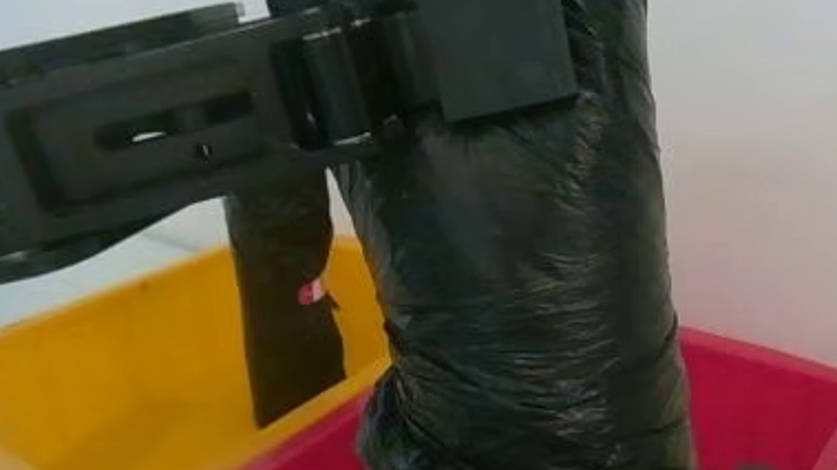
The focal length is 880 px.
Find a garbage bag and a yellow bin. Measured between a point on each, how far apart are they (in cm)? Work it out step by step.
Garbage bag: pixel (281, 226), depth ≈ 39.9 cm
Yellow bin: pixel (56, 431), depth ≈ 43.3 cm
Difference in the image plane ≈ 15.8 cm
Depth difference = 43.3 - 39.9 = 3.4 cm
Straight-line distance = √(difference in the image plane² + depth difference²) = √(15.8² + 3.4²) = 16.2 cm
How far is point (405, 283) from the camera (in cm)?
12.8
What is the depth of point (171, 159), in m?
0.104
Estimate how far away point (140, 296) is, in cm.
46.1
